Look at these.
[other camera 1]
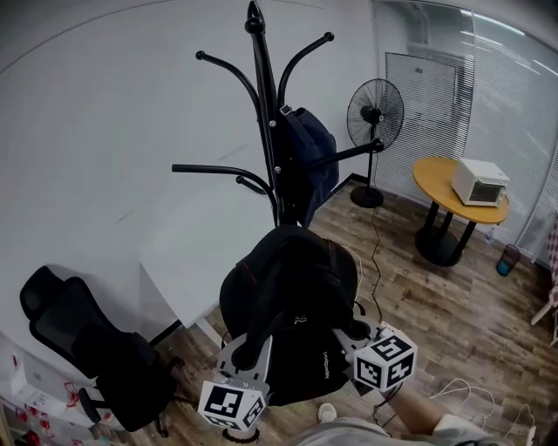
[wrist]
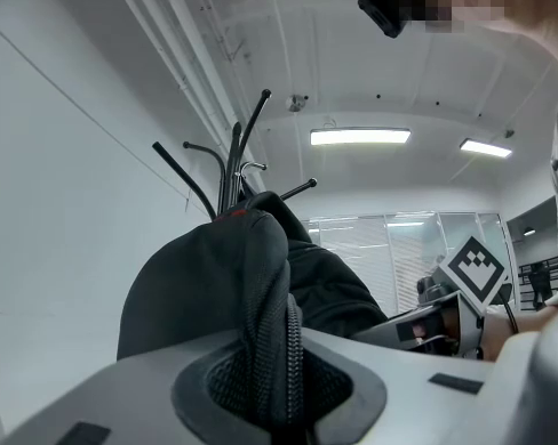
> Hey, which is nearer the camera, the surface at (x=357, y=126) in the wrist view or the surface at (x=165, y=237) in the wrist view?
Checking the surface at (x=357, y=126) in the wrist view against the surface at (x=165, y=237) in the wrist view, the one with less depth is the surface at (x=165, y=237) in the wrist view.
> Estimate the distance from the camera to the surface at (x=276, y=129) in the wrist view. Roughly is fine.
The photo places the surface at (x=276, y=129) in the wrist view at a depth of 2.5 meters.
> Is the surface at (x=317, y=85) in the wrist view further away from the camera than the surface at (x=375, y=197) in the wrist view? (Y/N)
N
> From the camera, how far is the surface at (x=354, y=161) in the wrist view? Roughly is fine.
Along the camera's viewing axis, the surface at (x=354, y=161) in the wrist view is 2.9 meters out.
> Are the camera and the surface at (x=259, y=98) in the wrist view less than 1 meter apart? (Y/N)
N
